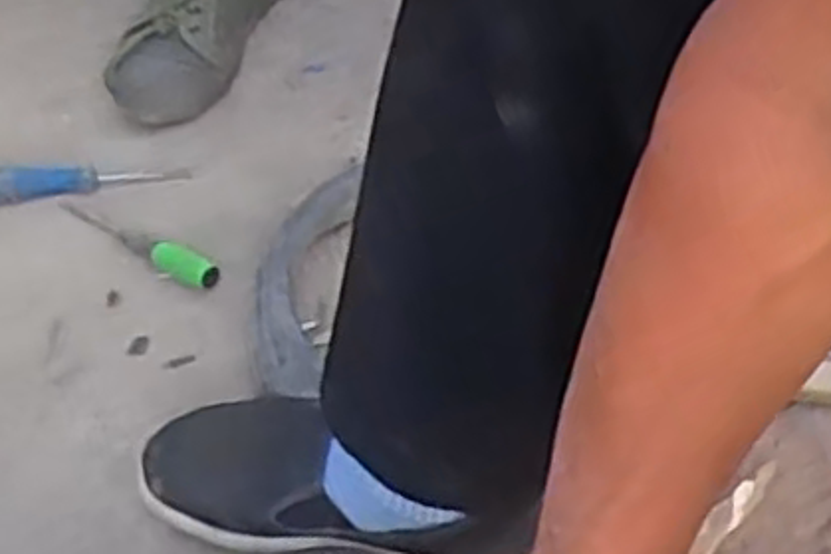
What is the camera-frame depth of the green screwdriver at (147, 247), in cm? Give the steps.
Opposite edges: (60, 203), (218, 282)
Real size across the line of sight ≈ 14.1 cm
Apparent size = √((218 − 60)² + (282 − 203)²) = 177 px
Focal length ≈ 1140 px
Distance from the camera = focal length × real size ÷ apparent size = 1140 × 14.1 ÷ 177 = 90.8 cm
